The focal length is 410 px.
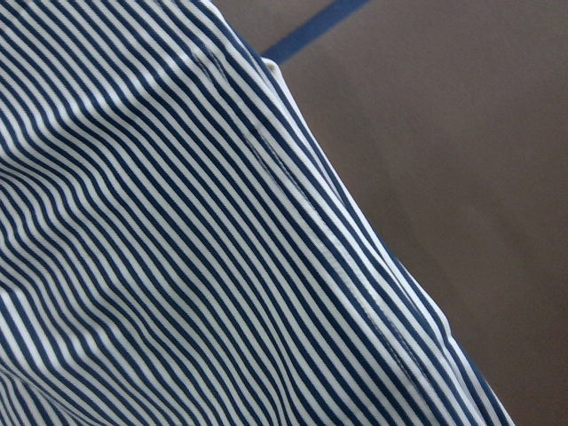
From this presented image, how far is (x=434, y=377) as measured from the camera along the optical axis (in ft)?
0.586

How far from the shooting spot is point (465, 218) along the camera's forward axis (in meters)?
0.190

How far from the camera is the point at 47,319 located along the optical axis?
0.691 ft

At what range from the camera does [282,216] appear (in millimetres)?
190

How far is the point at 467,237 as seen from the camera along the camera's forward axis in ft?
0.625

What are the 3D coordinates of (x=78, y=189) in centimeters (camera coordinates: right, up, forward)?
(-10.5, 1.1, 20.8)

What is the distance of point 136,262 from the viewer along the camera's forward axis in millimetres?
203

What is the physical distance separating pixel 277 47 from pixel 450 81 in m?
0.083

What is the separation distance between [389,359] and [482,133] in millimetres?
111

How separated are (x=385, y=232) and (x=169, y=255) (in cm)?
10.5

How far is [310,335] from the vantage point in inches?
7.31

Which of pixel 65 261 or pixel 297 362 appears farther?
pixel 65 261

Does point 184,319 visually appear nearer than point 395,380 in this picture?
No

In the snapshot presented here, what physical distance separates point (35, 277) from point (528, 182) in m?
0.247

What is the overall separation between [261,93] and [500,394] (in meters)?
0.178

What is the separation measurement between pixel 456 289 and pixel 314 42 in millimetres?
135

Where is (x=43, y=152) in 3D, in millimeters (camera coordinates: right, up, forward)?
(-123, 30, 208)

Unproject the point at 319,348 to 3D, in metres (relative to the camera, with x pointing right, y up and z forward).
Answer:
(0.015, -0.061, 0.184)

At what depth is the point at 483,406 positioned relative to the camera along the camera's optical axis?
187mm

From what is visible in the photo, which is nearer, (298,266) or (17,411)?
(298,266)

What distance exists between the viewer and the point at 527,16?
0.607 ft
